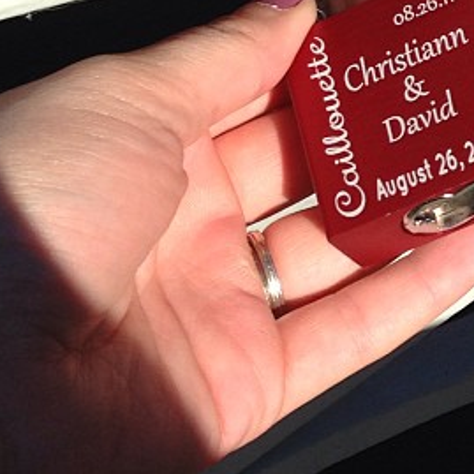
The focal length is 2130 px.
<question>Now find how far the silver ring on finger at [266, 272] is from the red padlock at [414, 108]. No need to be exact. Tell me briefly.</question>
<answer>The distance is about 72 millimeters.</answer>
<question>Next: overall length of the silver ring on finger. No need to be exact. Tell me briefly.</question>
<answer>About 19 millimeters, I think.</answer>
